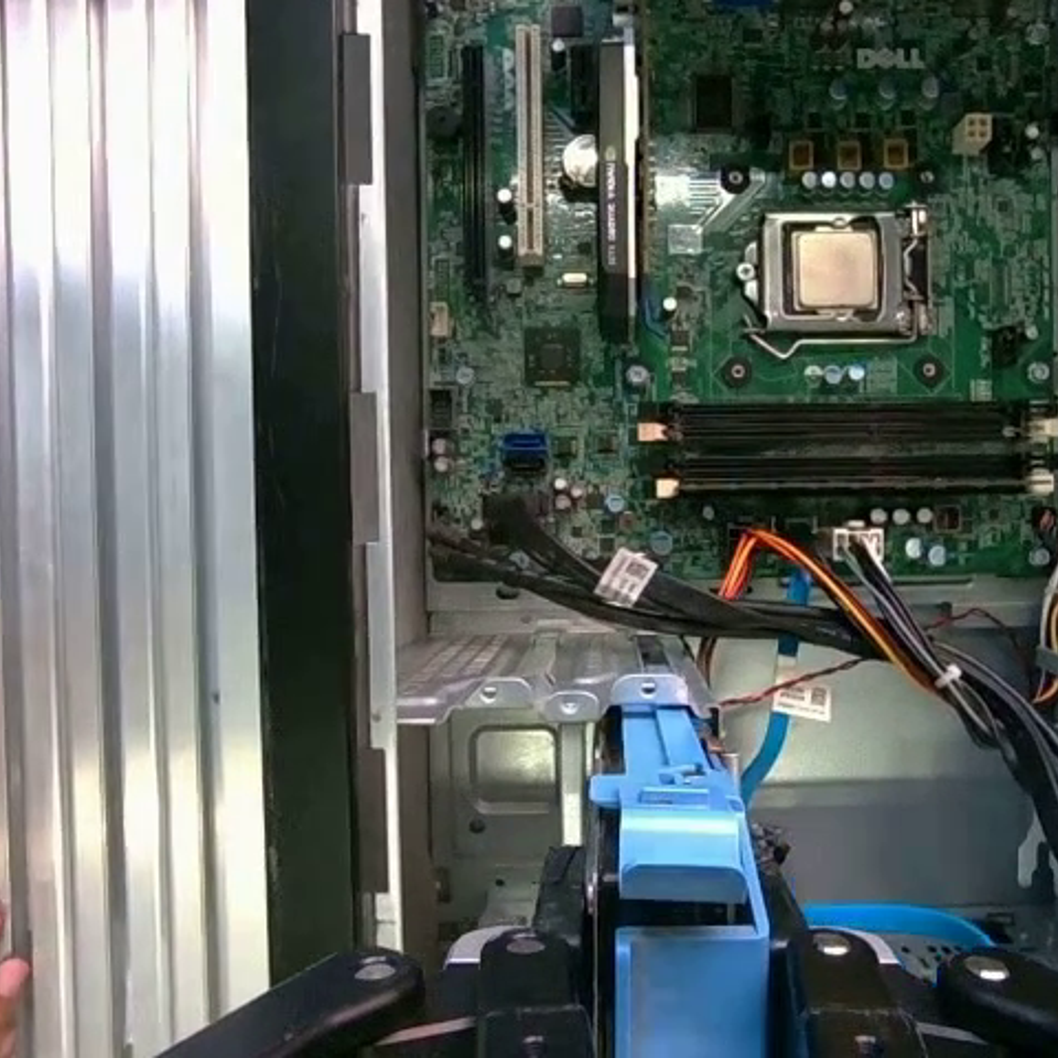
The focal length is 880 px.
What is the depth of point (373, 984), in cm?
10.1
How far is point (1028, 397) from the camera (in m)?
0.34
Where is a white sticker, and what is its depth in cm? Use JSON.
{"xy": [631, 571], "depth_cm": 26.7}
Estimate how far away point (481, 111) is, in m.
0.33
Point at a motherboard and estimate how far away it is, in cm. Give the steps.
Location: (743, 287)
Opposite edges: (428, 289), (1054, 289)
Size in the image = 1054 − 428 = 626 px
Physical size ≈ 24.3 cm
Depth = focal length × physical size ÷ size in the image = 880 × 24.3 ÷ 626 = 34.2 cm
